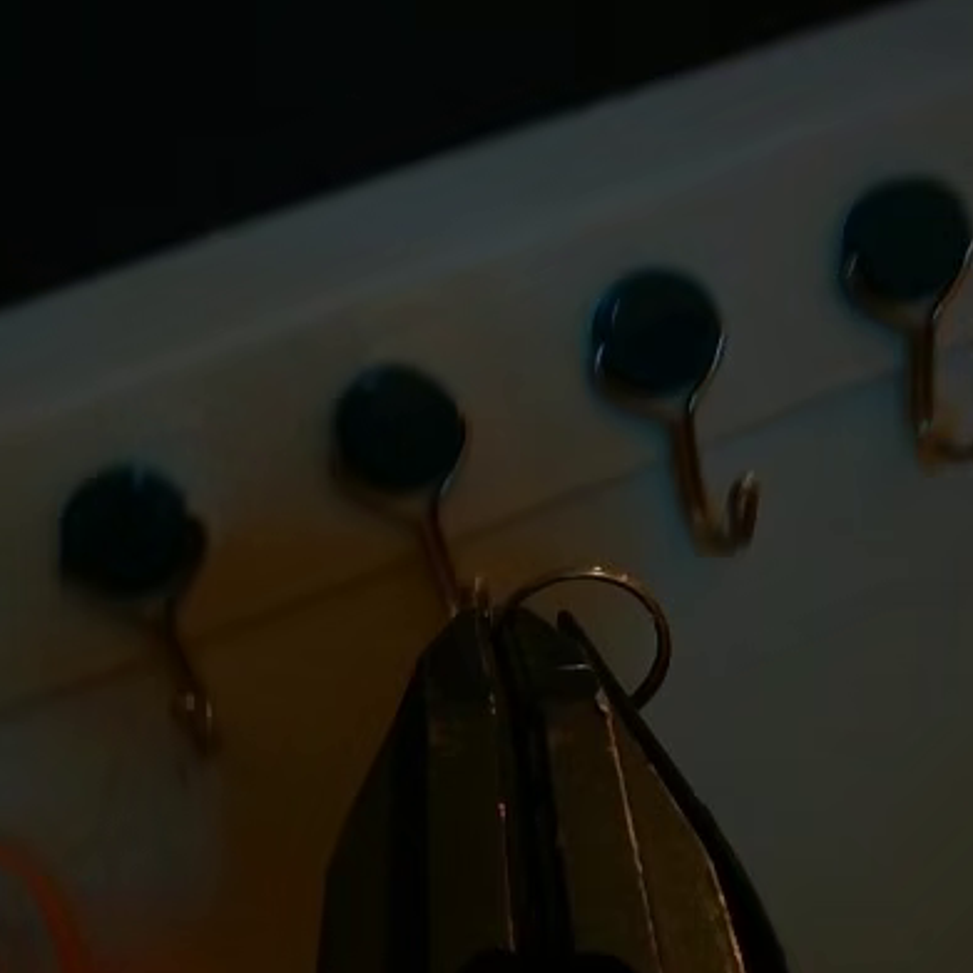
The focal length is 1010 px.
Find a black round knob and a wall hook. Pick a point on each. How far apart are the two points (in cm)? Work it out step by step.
Black round knob: pixel (396, 419), depth ~ 14.4 cm
Wall hook: pixel (655, 319), depth ~ 14.6 cm
Difference across the image ~ 4.0 cm
Depth difference = 14.6 - 14.4 = 0.2 cm
Distance = sqrt(difference across the image**2 + depth difference**2) = sqrt(4.0**2 + 0.2**2) = 4.0 cm
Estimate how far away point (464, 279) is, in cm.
14.6
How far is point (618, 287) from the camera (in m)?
0.146
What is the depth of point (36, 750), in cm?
14.6
